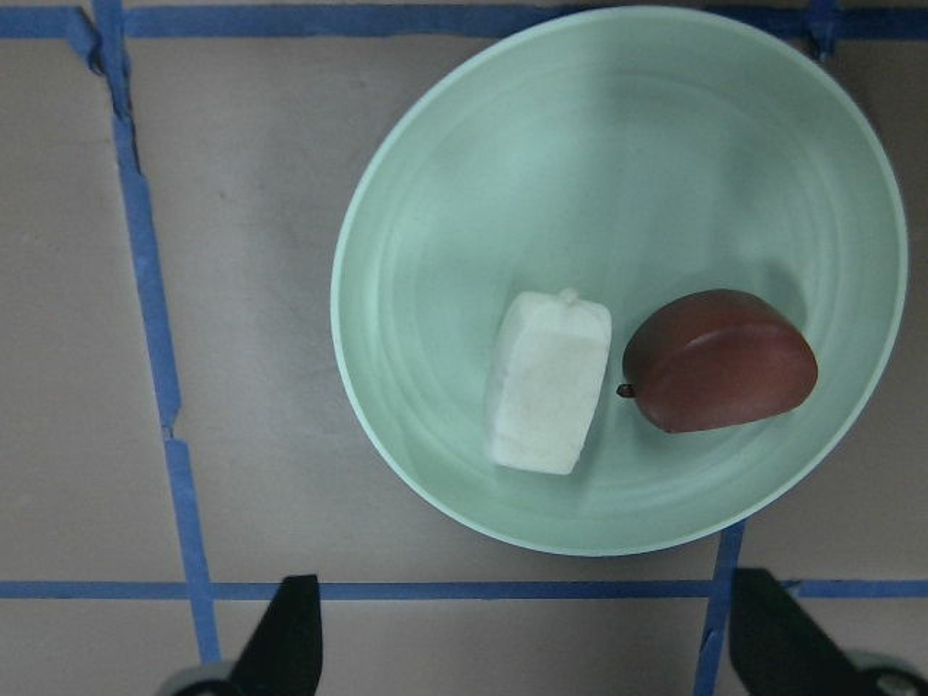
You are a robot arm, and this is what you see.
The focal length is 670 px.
- Which horizontal direction in the frame leads the brown bun at (721, 361) to the white bun at (550, 380)?
- left
- Is the white bun at (550, 380) narrow enough to fit between gripper fingers opened all the way to 2 cm? Write 1 for yes and 0 for no.
- 0
